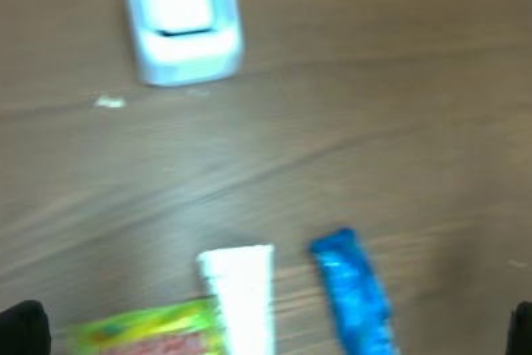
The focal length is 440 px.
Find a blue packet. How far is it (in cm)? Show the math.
Pixel: (353, 286)
Edge pixels: (338, 330), (390, 313)
Apparent size = sqrt((390 - 338)^2 + (330 - 313)^2) = 55 px
Real size: about 5.9 cm
Depth = focal length * real size / apparent size = 440 * 5.9 / 55 = 47.2 cm
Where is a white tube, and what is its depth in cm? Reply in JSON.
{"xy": [236, 269], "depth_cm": 41.3}
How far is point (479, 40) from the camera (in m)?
0.589
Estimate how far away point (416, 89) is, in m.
0.546
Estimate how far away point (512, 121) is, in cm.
58.0
